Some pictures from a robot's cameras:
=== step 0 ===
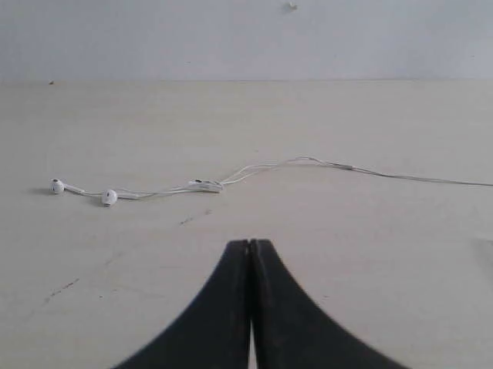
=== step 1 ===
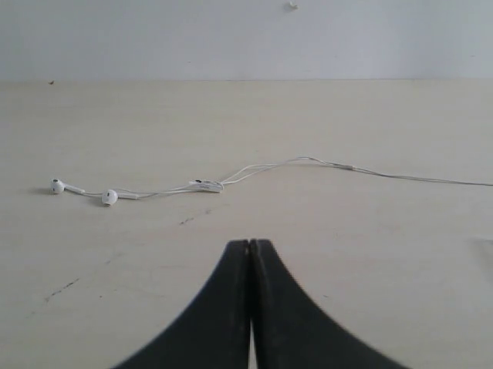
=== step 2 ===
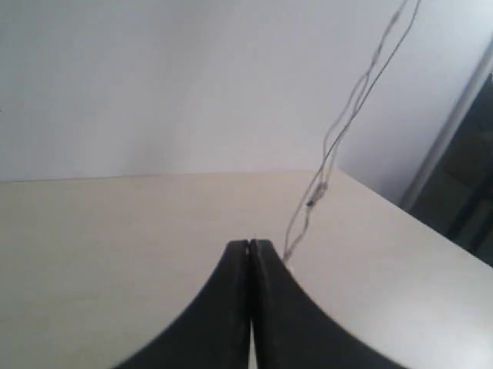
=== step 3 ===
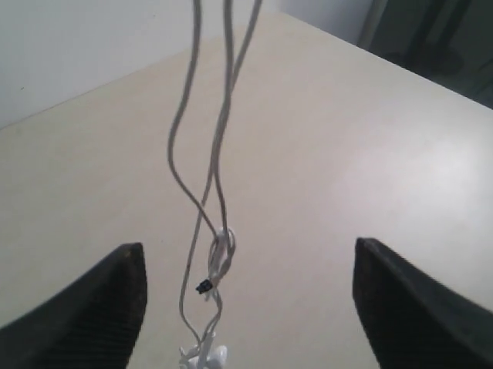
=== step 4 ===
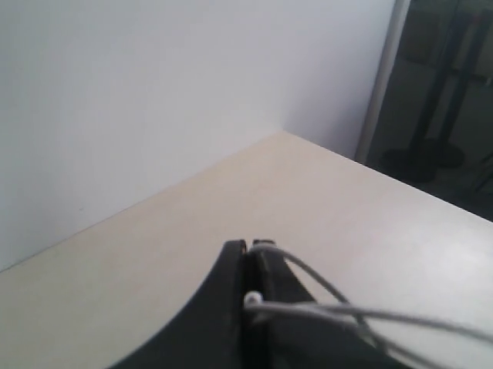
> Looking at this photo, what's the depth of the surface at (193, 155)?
The estimated depth of the surface at (193, 155) from the camera is 752 mm.
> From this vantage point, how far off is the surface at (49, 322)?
The distance from the camera to the surface at (49, 322) is 495 mm.
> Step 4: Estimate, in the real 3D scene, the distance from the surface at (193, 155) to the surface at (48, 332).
As the crow flies, the surface at (193, 155) to the surface at (48, 332) is 387 mm.
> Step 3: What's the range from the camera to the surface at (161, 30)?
The surface at (161, 30) appears at a camera distance of 583 mm.
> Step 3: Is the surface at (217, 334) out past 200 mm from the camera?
Yes.
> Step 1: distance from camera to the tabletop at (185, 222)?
Seen from the camera, the tabletop at (185, 222) lies at a depth of 378 mm.
